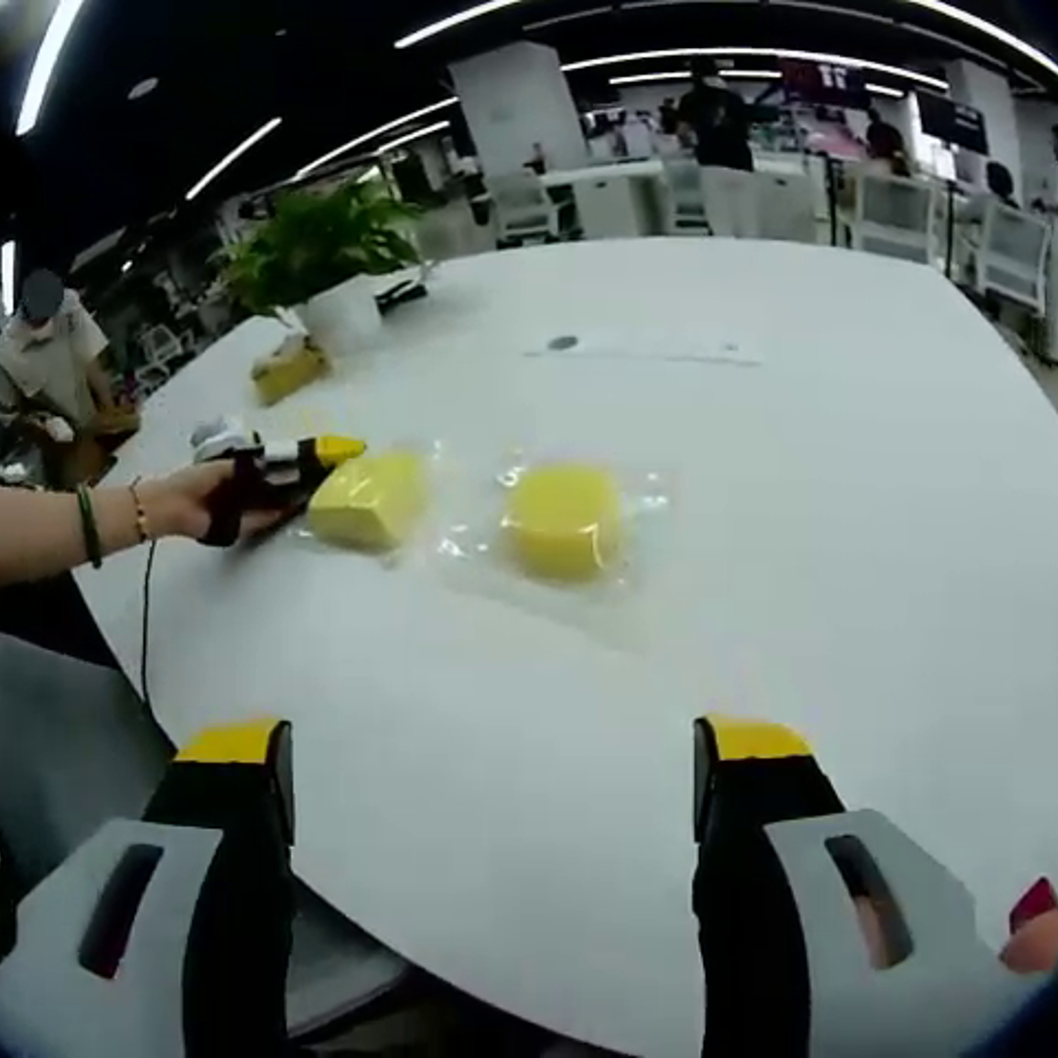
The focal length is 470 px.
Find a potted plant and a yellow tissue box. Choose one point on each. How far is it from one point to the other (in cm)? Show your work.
Potted plant: at (307, 258), depth ≈ 62.0 cm
Yellow tissue box: at (563, 527), depth ≈ 29.0 cm
Gap across the image ≈ 54.3 cm
Depth gap = 62.0 - 29.0 = 33.0 cm
Straight-line distance = √(gap across the image² + depth gap²) = √(54.3² + 33.0²) = 63.5 cm
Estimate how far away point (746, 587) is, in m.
0.26
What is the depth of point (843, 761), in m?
0.17
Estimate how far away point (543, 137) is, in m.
4.04
